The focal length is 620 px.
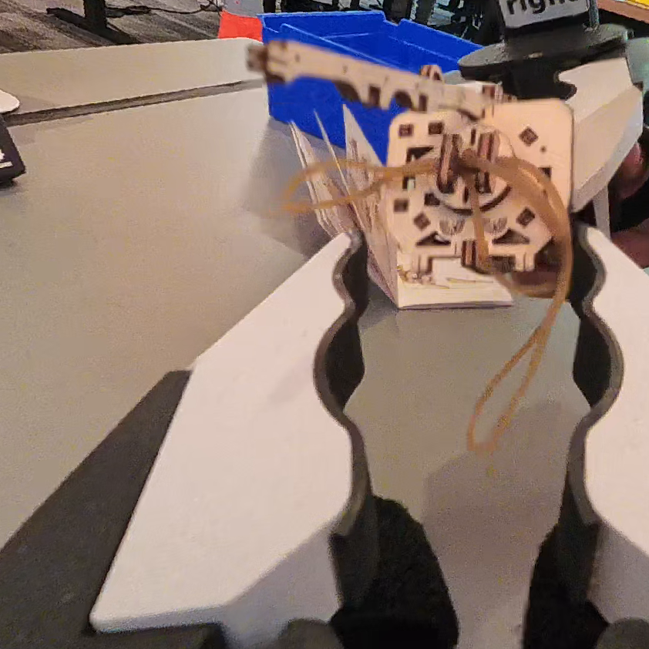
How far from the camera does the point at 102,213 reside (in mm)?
495

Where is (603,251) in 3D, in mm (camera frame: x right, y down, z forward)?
(55, -15, 113)

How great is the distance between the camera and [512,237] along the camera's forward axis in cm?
13.6

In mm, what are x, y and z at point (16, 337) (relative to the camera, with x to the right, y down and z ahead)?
(-154, 4, 379)

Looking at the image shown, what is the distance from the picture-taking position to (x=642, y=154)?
21.1cm

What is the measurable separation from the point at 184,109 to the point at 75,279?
1.069 feet

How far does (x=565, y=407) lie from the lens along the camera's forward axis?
0.358 m

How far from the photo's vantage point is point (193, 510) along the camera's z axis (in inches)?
3.11

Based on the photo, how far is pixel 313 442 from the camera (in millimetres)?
84

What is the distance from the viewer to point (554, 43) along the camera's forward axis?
24.1cm

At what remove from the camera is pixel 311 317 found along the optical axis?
0.353 feet

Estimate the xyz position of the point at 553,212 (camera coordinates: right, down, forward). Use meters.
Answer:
(0.050, -0.025, 0.127)

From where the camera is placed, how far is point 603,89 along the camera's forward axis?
0.590 ft
